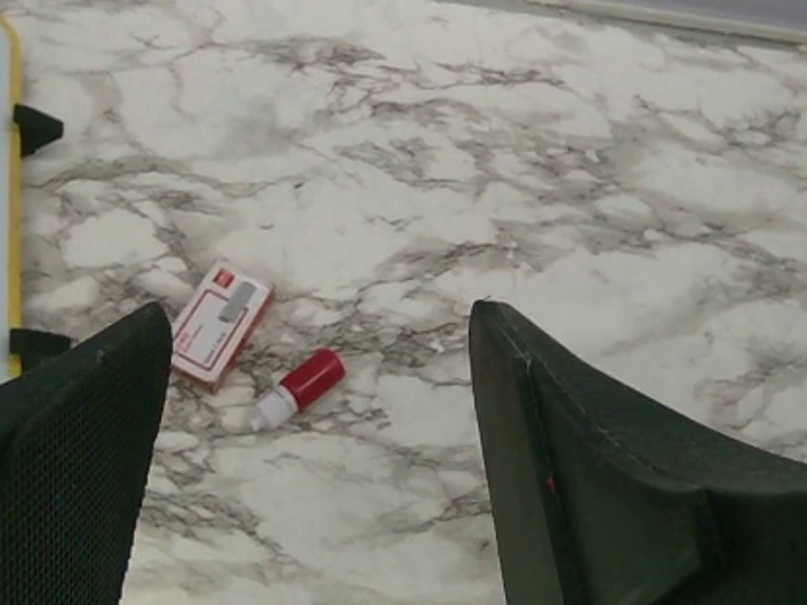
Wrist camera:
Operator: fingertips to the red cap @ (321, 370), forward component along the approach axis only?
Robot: about 121 mm
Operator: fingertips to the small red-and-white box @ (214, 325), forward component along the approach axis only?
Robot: about 143 mm
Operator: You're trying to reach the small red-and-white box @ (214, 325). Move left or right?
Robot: left
